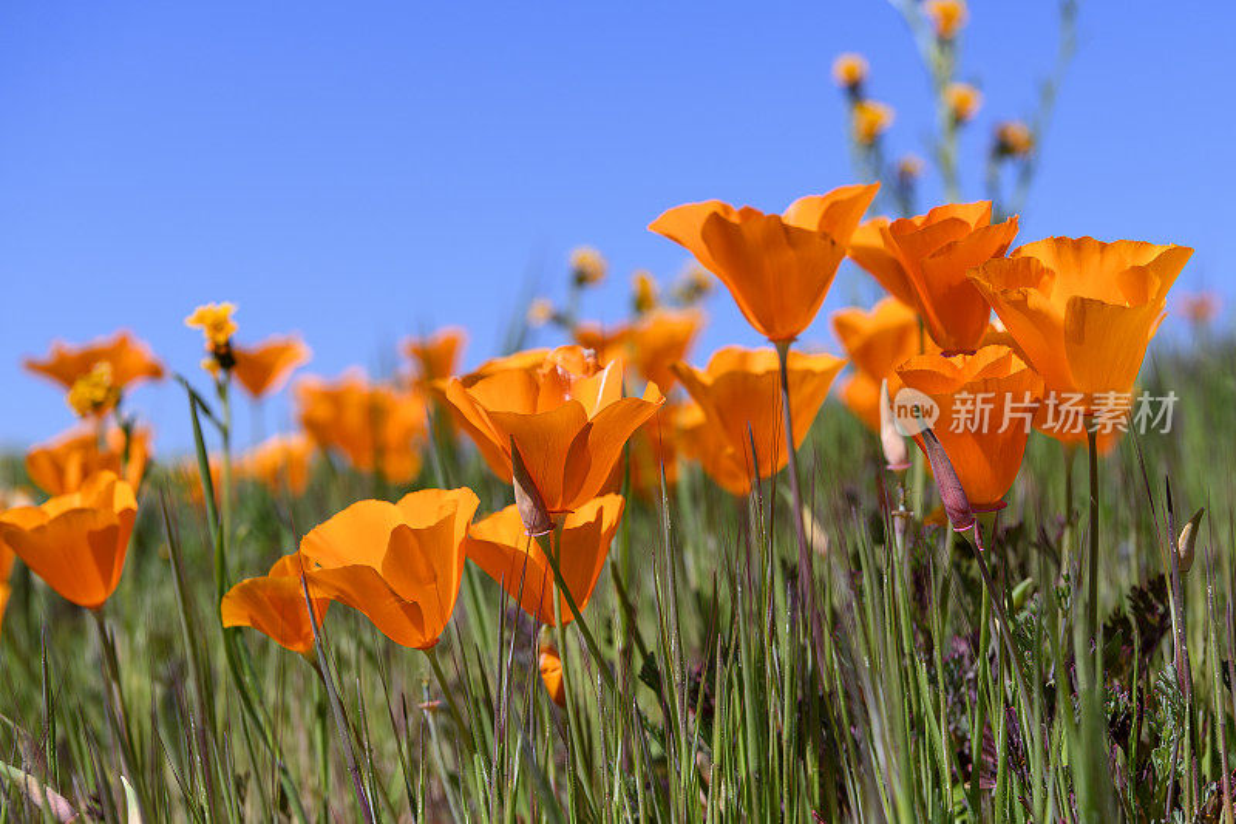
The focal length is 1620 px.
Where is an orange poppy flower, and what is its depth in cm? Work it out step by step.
Position in the image: (771, 252)
Opposite edges: (649, 228), (844, 252)
Size in pixels = sqrt((844 - 649)^2 + (252 - 228)^2) = 196 px
True size ≈ 4.7 cm
Distance = focal length * true size / size in pixels = 1620 * 4.7 / 196 = 38.8 cm
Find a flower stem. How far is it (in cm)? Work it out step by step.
Position in the image: (1093, 554)
Opposite edges: (1093, 427), (1096, 687)
Size in pixels = sqrt((1096 - 1093)^2 + (687 - 427)^2) = 260 px
True size ≈ 5.5 cm
Distance = focal length * true size / size in pixels = 1620 * 5.5 / 260 = 34.3 cm
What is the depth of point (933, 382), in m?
0.334
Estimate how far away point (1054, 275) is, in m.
0.351
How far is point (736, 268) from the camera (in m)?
0.388
